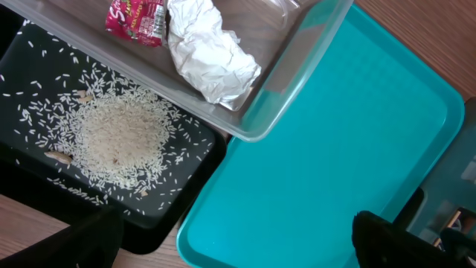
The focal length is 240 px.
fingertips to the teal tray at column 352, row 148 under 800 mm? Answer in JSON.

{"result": true}

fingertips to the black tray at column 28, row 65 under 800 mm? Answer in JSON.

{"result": true}

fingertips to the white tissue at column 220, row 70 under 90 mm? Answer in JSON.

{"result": false}

